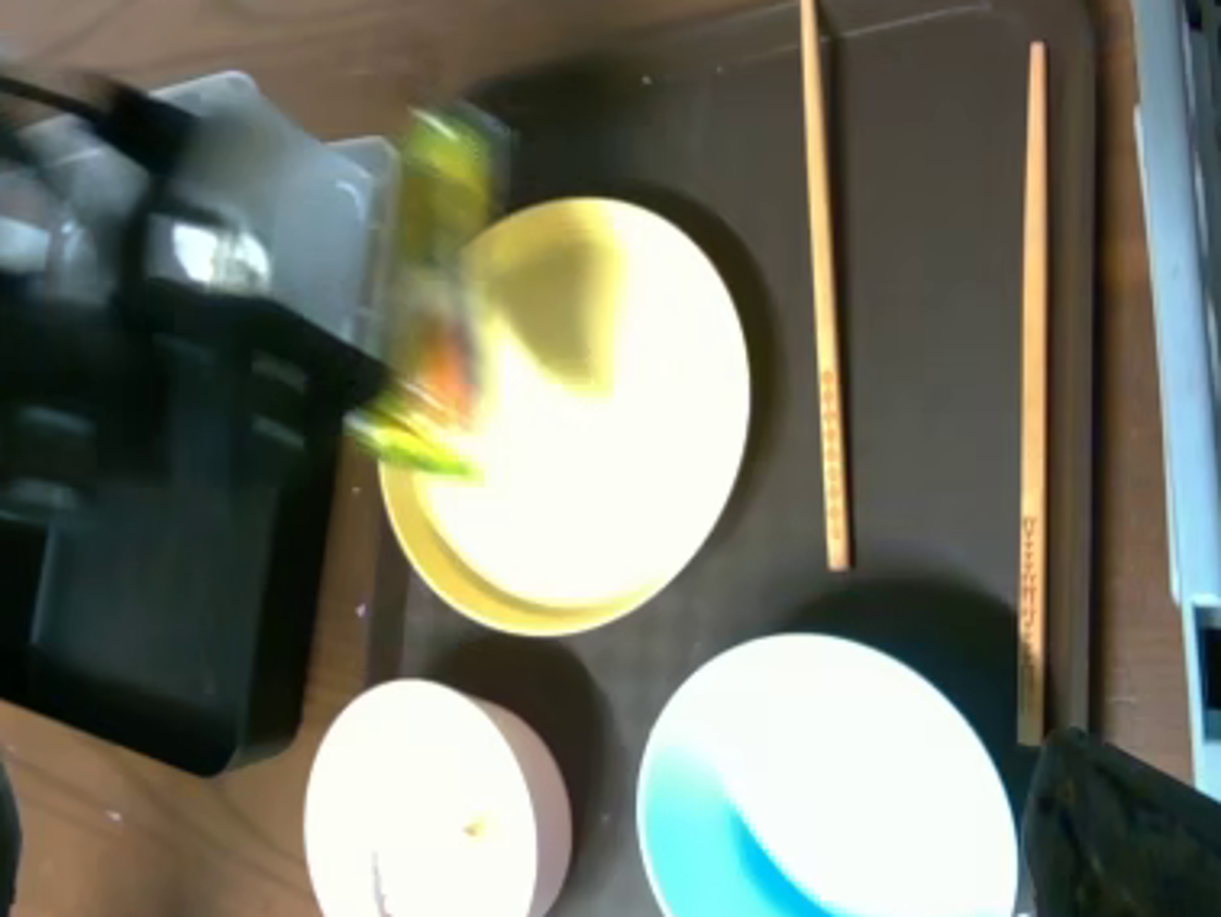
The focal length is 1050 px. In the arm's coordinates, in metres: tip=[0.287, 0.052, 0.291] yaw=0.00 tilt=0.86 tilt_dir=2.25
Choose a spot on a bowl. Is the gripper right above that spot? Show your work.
Bowl: at (434, 815)
Spot straight below the gripper: (1058, 714)
Offset right in the image ~ -0.249 m
Offset up in the image ~ -0.051 m
Image right, in the arm's axes = (cos(yaw), sin(yaw)) = (cos(0.00), sin(0.00)) = (1.000, 0.000)
Image up, in the arm's axes = (-sin(yaw), cos(yaw)) = (0.000, 1.000)
Move = offset right * image right + offset up * image up = -0.249 * (1.000, 0.000) + (-0.051) * (0.000, 1.000) = (-0.249, -0.051) m
Goal = tip + move = (0.287, 0.052) + (-0.249, -0.051) = (0.038, 0.001) m
Distance to move = sqrt((-0.249)**2 + (-0.051)**2) = 0.254 m
Lined up (within 0.02 m)? 0.254 >= 0.02, so no
